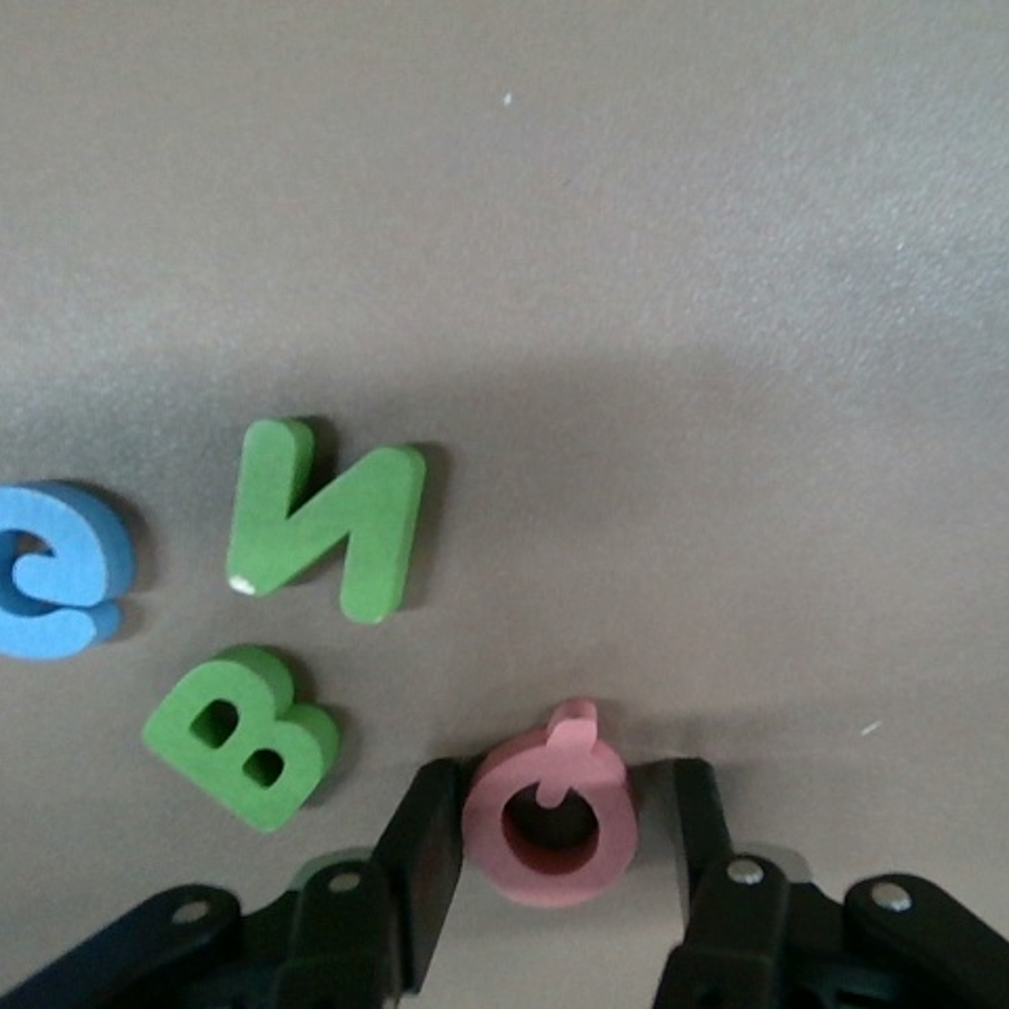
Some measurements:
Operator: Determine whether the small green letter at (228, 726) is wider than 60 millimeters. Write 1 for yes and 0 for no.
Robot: 0
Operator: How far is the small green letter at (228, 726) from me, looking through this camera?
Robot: The small green letter at (228, 726) sits about 151 millimeters away.
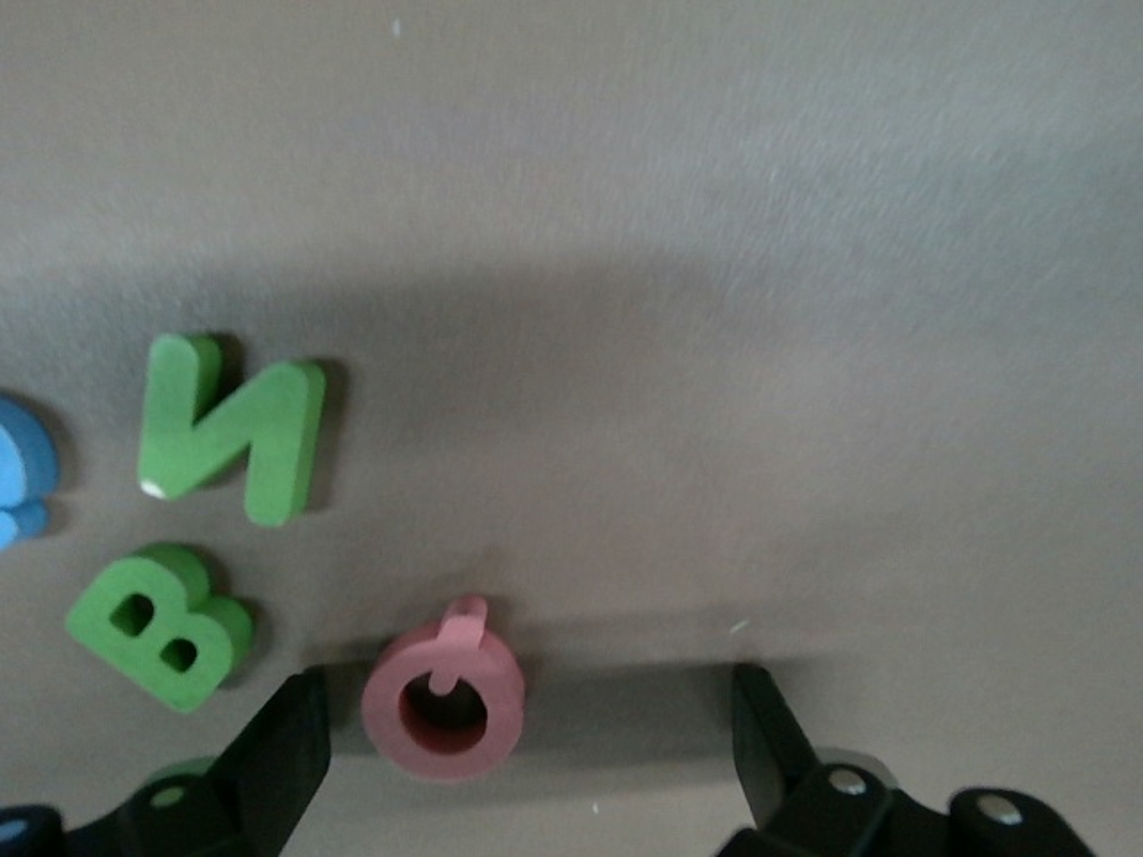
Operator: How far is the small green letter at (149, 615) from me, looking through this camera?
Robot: The small green letter at (149, 615) sits about 140 millimeters away.
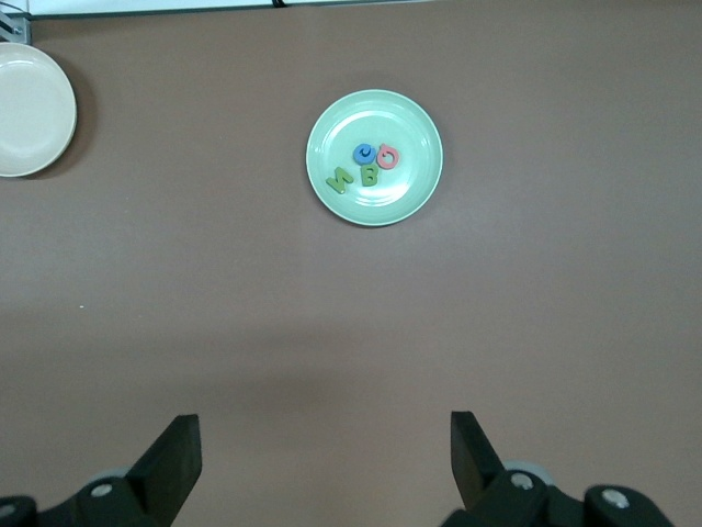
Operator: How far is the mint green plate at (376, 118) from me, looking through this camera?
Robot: The mint green plate at (376, 118) sits about 630 millimeters away.
